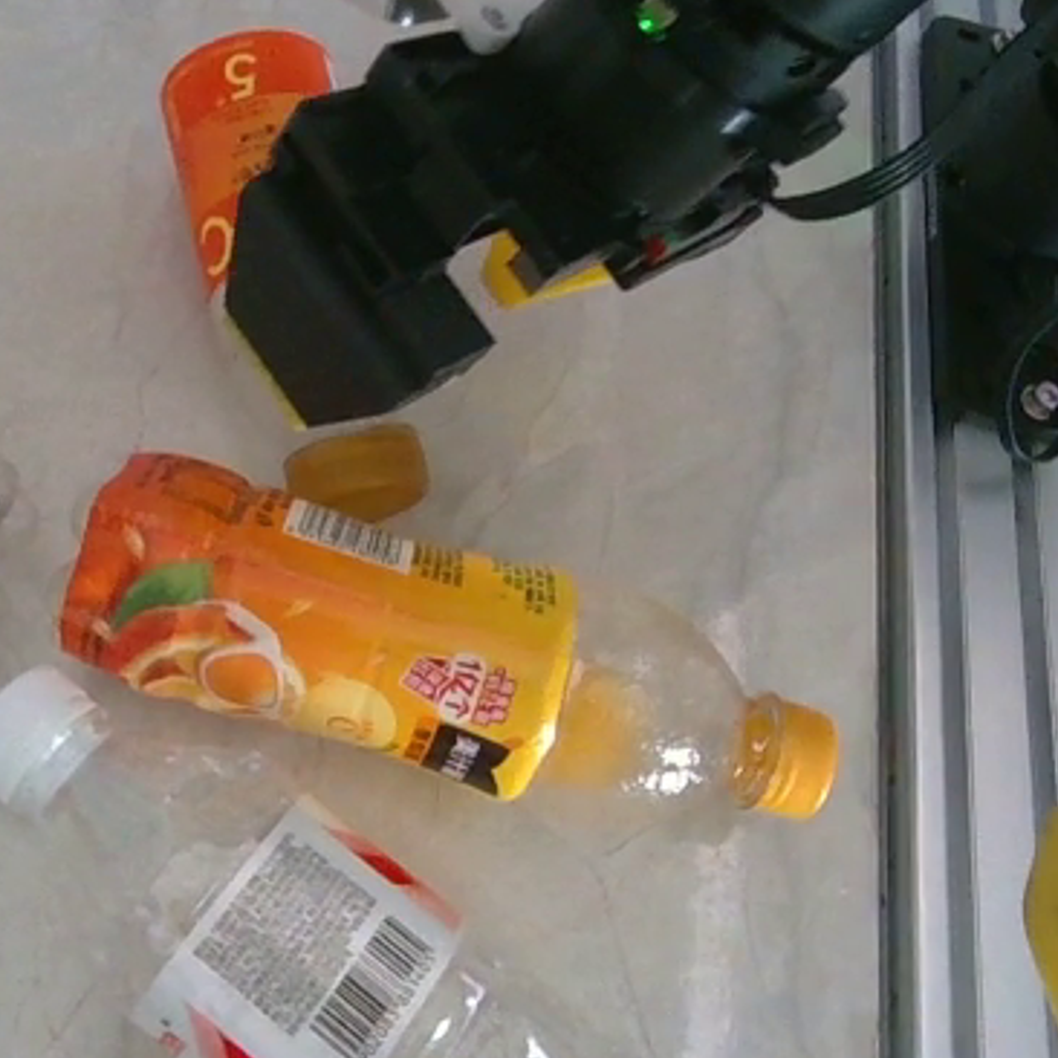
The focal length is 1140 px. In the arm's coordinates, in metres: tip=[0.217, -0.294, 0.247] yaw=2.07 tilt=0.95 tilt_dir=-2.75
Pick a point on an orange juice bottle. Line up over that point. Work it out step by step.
Orange juice bottle: at (232, 596)
Spot straight below the gripper: (338, 976)
Gap right in the image ≈ -0.029 m
Gap up in the image ≈ 0.083 m
Image right, in the arm's axes = (cos(yaw), sin(yaw)) = (cos(2.07), sin(2.07)) = (-0.479, 0.878)
Image up, in the arm's axes = (-sin(yaw), cos(yaw)) = (-0.878, -0.479)
Move = gap right × image right + gap up × image up = -0.029 × (-0.479, 0.878) + 0.083 × (-0.878, -0.479) = (-0.059, -0.065) m
Goal = tip + move = (0.217, -0.294) + (-0.059, -0.065) = (0.158, -0.359) m
Length of the move = √((-0.059)² + (-0.065)²) = 0.088 m
Lined up to begin with (within 0.02 m)? 0.088 ≥ 0.02, so no
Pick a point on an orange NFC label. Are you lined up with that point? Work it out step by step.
Orange NFC label: at (232, 91)
Spot straight below the gripper: (338, 976)
Gap right in the image ≈ -0.042 m
Gap up in the image ≈ 0.240 m
Image right, in the arm's axes = (cos(yaw), sin(yaw)) = (cos(2.07), sin(2.07)) = (-0.479, 0.878)
Image up, in the arm's axes = (-sin(yaw), cos(yaw)) = (-0.878, -0.479)
Move = gap right × image right + gap up × image up = -0.042 × (-0.479, 0.878) + 0.240 × (-0.878, -0.479) = (-0.191, -0.152) m
Goal = tip + move = (0.217, -0.294) + (-0.191, -0.152) = (0.026, -0.446) m
Length of the move = √((-0.191)² + (-0.152)²) = 0.244 m
Lined up (within 0.02 m)? 0.244 ≥ 0.02, so no
